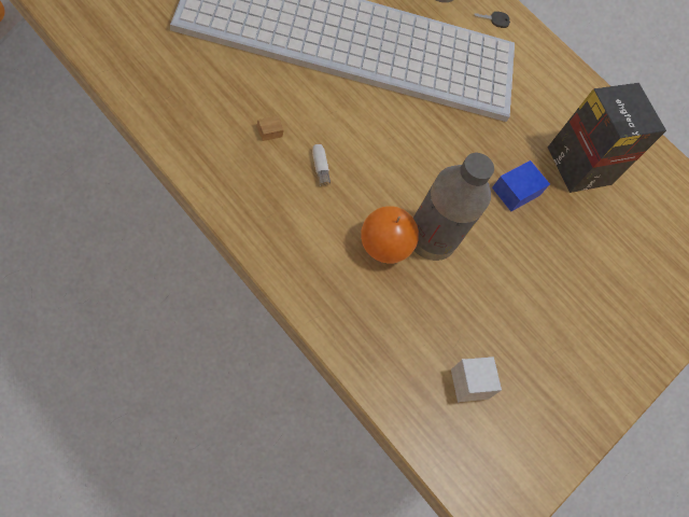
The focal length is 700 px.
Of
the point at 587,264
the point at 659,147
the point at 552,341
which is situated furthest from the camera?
the point at 659,147

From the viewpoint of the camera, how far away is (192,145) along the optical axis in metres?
0.791

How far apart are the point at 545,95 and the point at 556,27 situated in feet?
4.024

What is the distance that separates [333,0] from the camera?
2.989 ft

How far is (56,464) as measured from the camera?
4.118ft

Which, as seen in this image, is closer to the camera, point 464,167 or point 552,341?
point 464,167

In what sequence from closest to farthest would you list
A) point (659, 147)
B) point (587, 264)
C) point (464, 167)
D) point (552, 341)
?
point (464, 167) < point (552, 341) < point (587, 264) < point (659, 147)

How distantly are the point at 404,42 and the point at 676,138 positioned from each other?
51.97 inches

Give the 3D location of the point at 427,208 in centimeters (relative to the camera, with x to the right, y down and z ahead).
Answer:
(8.7, -5.2, 72.9)

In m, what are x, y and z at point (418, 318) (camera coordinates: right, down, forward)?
(0.079, 0.064, 0.753)

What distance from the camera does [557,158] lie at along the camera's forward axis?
0.881 meters

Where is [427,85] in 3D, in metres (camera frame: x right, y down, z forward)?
(0.104, -0.216, 0.879)

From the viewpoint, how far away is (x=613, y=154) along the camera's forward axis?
803mm

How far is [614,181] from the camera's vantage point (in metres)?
0.881

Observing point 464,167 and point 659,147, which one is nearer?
point 464,167

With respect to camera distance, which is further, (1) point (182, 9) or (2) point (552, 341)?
(1) point (182, 9)

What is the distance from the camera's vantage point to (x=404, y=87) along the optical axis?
87.6 cm

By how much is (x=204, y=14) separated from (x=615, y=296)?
0.596 m

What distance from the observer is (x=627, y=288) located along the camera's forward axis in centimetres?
82.5

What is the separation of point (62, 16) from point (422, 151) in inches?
18.01

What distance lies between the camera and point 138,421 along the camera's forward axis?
4.316 feet

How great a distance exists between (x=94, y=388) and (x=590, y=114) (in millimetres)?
1004

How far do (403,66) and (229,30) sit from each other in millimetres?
218
